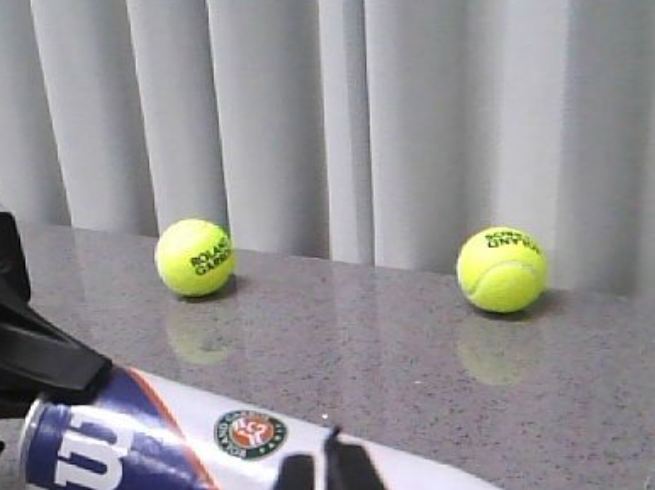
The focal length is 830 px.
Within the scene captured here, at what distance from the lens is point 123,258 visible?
2.813 ft

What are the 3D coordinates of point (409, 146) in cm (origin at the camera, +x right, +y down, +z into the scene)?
(7.1, -8.5, 73.0)

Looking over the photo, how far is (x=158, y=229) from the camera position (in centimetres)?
93.4

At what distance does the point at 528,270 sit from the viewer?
0.639m

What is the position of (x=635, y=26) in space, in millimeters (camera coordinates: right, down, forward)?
(231, -164, 645)

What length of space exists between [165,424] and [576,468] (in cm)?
24.0

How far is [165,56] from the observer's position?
2.687 feet

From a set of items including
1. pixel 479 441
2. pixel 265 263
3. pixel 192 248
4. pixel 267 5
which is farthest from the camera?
pixel 265 263

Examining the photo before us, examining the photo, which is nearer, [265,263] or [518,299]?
[518,299]

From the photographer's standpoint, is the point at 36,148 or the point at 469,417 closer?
the point at 469,417

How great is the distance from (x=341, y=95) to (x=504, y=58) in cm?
14.4

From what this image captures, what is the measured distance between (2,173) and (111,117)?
0.197 meters

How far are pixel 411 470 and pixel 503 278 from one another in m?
0.331

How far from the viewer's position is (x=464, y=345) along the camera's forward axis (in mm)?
613

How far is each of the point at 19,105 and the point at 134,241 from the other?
21.6cm

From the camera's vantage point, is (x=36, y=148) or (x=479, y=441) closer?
(x=479, y=441)

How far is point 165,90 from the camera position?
83.5cm

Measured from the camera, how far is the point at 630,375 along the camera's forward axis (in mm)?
556

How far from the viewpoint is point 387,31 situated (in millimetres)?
701

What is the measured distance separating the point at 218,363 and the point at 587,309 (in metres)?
0.294

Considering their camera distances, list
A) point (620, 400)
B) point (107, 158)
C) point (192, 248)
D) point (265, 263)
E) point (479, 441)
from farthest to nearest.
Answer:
point (107, 158)
point (265, 263)
point (192, 248)
point (620, 400)
point (479, 441)

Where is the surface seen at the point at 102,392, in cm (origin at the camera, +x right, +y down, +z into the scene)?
(-9.6, 6.3, 35.4)

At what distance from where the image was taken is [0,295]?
1.253 feet
